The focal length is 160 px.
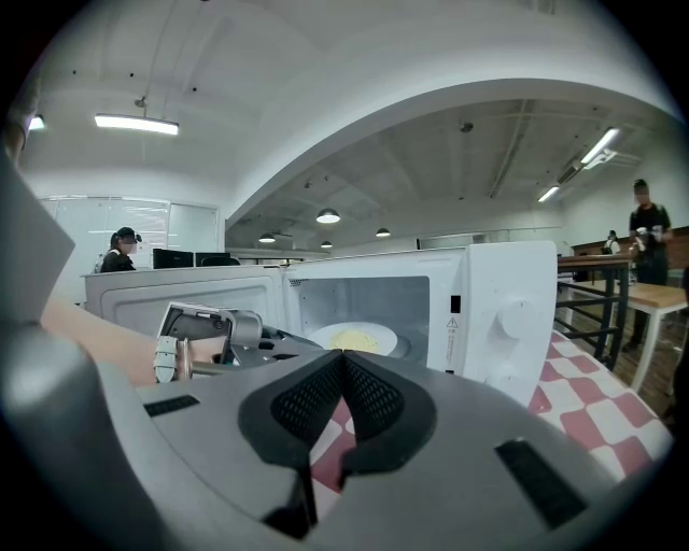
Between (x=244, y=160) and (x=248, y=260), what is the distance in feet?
12.687

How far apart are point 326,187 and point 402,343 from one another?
4205 millimetres

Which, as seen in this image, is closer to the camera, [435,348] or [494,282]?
[494,282]

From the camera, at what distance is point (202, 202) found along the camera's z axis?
7.474 ft

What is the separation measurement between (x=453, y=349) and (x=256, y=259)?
6.339 m

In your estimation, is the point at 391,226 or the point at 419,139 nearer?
the point at 419,139

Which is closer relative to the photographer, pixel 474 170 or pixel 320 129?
pixel 320 129

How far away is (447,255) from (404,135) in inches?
134.27

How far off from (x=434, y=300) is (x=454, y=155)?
4193mm

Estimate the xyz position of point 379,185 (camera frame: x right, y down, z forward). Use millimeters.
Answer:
(887, -2394, 4042)

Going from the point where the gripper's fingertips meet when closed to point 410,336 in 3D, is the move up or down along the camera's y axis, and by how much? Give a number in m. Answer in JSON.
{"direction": "down", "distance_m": 0.110}

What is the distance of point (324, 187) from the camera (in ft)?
12.420

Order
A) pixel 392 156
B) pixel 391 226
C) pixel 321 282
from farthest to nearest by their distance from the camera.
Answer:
1. pixel 391 226
2. pixel 392 156
3. pixel 321 282

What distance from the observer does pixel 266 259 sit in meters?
5.655

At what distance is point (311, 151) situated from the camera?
1.310m

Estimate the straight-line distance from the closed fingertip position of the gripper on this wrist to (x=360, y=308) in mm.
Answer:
448

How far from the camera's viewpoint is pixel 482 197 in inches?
157.31

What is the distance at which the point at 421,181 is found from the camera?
379.5 cm

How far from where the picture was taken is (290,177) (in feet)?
5.519

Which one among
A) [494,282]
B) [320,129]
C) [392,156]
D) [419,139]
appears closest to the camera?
[494,282]

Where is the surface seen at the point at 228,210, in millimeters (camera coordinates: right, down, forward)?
(-2262, -1226, 2614)

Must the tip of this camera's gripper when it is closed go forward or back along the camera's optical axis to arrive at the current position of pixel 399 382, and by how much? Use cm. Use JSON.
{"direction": "back", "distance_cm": 3.9}

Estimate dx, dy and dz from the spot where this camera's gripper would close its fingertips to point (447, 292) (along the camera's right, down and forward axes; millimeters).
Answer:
(129, -31, 72)

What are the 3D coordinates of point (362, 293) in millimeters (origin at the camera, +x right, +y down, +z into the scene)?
(52, 64, 535)

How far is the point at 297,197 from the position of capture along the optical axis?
4.047m

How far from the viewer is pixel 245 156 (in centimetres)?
225.4

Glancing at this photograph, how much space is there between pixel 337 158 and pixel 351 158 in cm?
29.3
